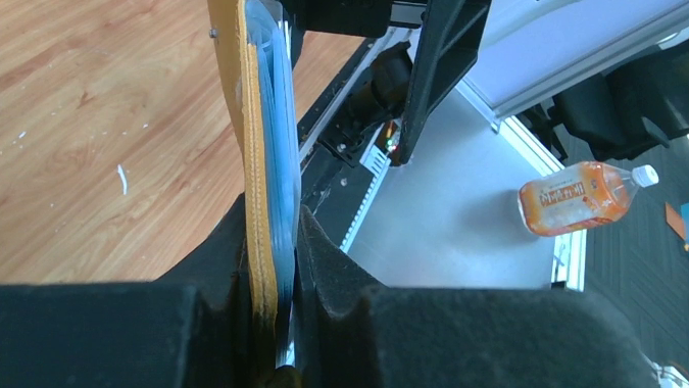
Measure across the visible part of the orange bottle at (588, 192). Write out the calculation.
Actual size ≈ 10.1 cm
Edge pixels: (580, 164), (598, 224)
Size in pixels = √((598 − 580)² + (224 − 164)²) = 63 px
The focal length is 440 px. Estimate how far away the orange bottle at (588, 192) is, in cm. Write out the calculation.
Distance from the camera = focal length × actual size ÷ size in pixels = 440 × 10.1 ÷ 63 = 70.5 cm
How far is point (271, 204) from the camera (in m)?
0.103
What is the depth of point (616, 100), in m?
2.286
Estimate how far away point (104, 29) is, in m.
0.533
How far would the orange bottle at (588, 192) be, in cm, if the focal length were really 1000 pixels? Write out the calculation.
Distance from the camera = focal length × actual size ÷ size in pixels = 1000 × 10.1 ÷ 63 = 160.3 cm
